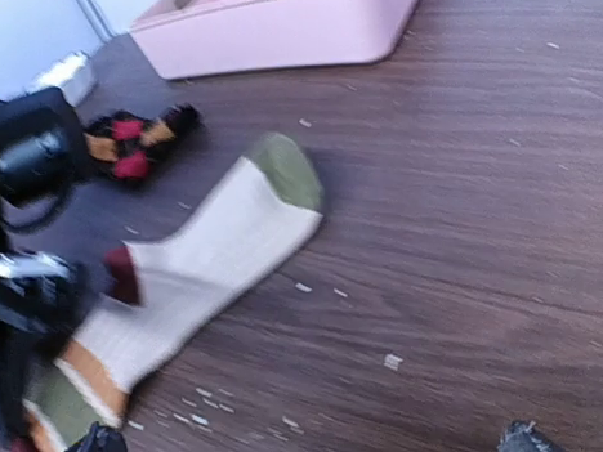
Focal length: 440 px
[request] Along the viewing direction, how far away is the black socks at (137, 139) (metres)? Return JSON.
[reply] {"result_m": 0.384}
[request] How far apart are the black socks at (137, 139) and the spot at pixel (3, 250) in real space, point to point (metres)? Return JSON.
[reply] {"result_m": 0.181}
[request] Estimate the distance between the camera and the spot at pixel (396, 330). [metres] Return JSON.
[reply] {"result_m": 0.200}
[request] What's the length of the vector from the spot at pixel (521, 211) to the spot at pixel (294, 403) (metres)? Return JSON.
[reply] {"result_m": 0.154}
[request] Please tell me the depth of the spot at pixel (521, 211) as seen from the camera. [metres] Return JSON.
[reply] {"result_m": 0.218}
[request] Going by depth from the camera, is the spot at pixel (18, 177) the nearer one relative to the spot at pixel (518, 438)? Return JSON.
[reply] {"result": false}
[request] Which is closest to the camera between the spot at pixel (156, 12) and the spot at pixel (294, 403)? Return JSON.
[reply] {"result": "spot at pixel (294, 403)"}
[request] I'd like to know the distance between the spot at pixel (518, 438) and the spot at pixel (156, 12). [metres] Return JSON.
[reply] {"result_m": 0.535}
